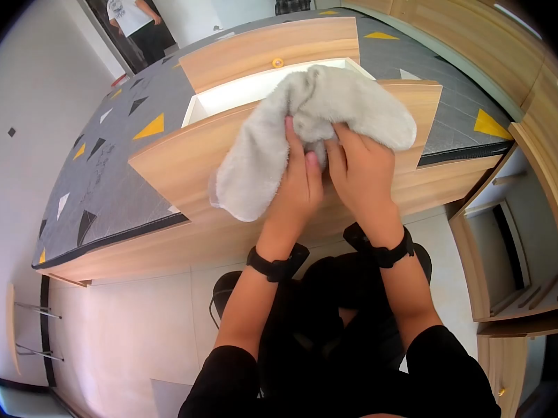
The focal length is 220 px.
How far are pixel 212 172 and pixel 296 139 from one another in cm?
11.3

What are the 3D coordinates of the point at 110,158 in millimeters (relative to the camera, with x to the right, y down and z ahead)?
(-569, -187, 551)

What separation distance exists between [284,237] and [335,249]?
36.9 cm

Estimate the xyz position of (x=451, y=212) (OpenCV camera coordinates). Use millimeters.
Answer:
(656, -1, 624)

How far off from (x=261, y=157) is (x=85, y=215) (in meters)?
0.592

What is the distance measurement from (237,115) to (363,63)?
57.6 cm

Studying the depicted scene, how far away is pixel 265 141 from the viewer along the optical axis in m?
0.198

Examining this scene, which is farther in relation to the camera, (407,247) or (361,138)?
(407,247)

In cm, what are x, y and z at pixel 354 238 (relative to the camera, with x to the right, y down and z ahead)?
(11.0, 4.2, 30.0)

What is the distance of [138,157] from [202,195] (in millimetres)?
108

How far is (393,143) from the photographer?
18.7cm

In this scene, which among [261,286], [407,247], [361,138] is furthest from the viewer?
[261,286]

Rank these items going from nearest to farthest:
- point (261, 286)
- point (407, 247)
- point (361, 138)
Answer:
point (361, 138) → point (407, 247) → point (261, 286)

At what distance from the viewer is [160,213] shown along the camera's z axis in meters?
0.365

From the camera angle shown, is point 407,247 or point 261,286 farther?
point 261,286

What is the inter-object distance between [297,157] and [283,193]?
0.050m

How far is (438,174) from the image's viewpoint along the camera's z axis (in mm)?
353

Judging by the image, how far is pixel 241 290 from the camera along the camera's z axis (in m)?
0.307

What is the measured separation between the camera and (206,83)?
413mm

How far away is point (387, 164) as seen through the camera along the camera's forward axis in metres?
0.195

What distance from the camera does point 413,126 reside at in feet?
0.631

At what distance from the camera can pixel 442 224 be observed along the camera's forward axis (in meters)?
0.603
